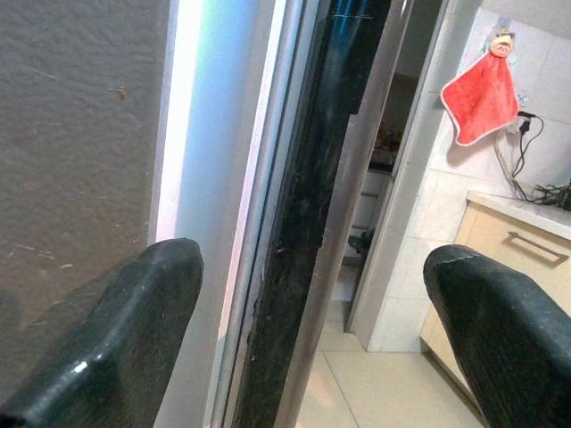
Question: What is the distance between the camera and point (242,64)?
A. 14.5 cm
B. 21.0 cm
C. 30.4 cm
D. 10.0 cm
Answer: D.

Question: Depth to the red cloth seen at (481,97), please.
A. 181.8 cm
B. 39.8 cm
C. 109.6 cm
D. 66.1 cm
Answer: C.

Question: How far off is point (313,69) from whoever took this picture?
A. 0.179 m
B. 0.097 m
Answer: B.

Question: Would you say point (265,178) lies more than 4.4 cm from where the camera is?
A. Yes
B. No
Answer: A.

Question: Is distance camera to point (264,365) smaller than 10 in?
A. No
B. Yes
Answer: B.

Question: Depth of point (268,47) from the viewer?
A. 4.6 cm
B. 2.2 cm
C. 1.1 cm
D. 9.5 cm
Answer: D.

